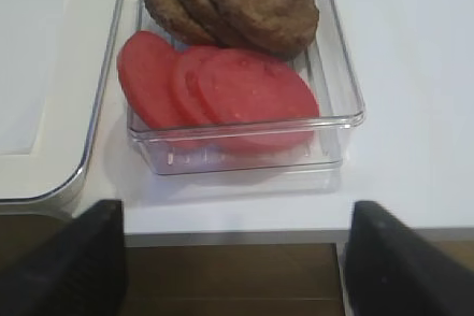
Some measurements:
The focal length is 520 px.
Prompt: Would a move to the left bring the gripper in line with the tray @ (40, 174)? True or false?
Response: True.

Prompt: Along the approach direction, how far is the tray @ (40, 174) past the fingertips?
Response: 19.1 centimetres.

